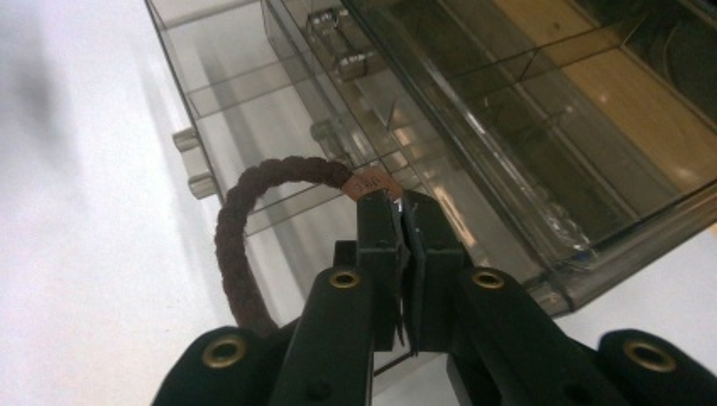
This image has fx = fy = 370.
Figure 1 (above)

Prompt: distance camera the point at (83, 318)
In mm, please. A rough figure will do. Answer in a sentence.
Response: It's roughly 171 millimetres from the lens.

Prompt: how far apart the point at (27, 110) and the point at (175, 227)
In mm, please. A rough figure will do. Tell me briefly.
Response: 126 millimetres or so.

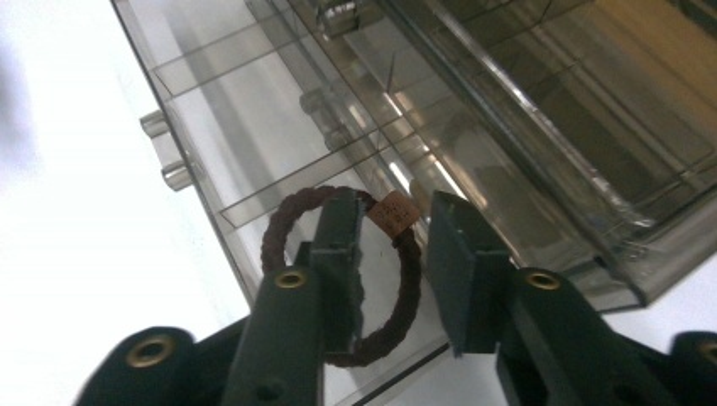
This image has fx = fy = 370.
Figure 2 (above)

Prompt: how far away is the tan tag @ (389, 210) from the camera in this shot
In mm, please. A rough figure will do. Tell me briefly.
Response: Depth: 117 millimetres.

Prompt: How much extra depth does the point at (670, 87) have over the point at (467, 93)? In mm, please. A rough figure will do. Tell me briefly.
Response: By about 129 millimetres.

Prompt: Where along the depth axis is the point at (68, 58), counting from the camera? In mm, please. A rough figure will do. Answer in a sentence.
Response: It's 213 millimetres away.

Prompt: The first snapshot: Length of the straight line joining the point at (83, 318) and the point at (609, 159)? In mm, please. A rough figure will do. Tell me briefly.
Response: Just about 306 millimetres.

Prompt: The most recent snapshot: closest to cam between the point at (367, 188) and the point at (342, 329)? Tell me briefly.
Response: Closer: the point at (342, 329)

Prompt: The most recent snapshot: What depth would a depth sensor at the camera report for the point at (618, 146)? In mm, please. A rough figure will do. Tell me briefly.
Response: 199 millimetres.

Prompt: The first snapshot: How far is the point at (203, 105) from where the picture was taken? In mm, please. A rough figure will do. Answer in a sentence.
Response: I'd estimate 232 millimetres.

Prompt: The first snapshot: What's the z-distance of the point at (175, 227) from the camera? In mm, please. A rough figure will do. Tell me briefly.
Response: Maybe 194 millimetres.

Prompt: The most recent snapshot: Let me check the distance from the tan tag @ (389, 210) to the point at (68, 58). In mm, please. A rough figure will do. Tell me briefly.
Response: 221 millimetres

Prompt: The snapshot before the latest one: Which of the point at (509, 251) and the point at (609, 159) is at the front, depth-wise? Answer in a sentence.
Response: It looks like the point at (509, 251) is nearer.

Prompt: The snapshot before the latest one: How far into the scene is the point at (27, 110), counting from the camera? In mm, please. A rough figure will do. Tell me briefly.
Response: Close to 221 millimetres.

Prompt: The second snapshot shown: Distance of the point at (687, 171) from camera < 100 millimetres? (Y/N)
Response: N

